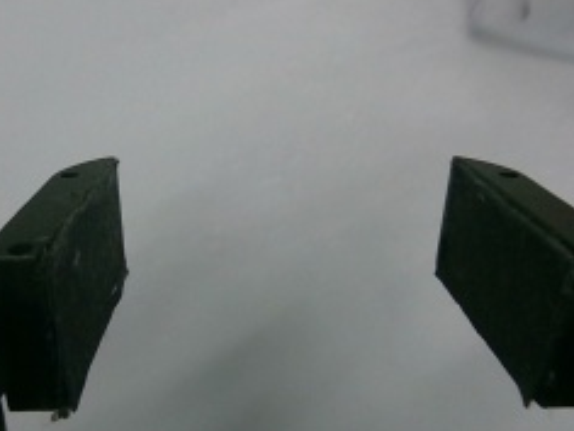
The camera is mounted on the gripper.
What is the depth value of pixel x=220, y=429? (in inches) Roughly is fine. Pixel x=220, y=429 is at a depth of 5 in.
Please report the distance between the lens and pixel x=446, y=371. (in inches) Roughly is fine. Pixel x=446, y=371 is at a depth of 5 in.
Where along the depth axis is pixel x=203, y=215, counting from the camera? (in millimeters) The range from the camera to pixel x=203, y=215 is 150 mm.
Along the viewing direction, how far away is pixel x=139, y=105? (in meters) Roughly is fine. The camera sees pixel x=139, y=105 at a depth of 0.17 m.
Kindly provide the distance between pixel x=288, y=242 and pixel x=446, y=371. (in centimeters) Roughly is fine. The distance separating pixel x=288, y=242 and pixel x=446, y=371 is roughly 5 cm.
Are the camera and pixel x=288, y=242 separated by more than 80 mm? yes
